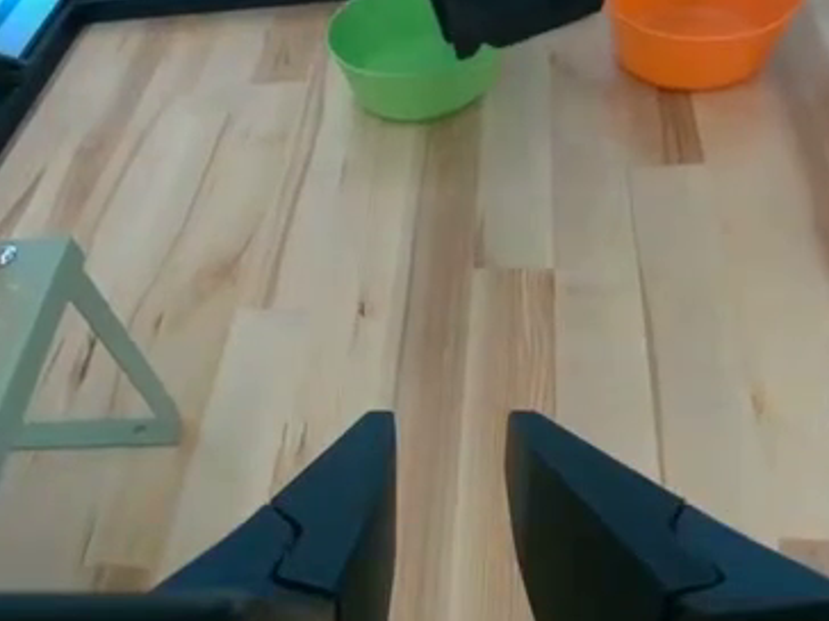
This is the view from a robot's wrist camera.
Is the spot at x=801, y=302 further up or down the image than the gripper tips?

The spot at x=801, y=302 is further up in the image.

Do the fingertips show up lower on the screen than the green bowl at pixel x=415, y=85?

Yes.

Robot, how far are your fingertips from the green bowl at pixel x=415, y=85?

I estimate 39.4 centimetres.

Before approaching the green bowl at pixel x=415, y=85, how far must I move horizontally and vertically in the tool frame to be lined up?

It's 0.6 centimetres to the right and 3.7 centimetres up in the gripper's frame.

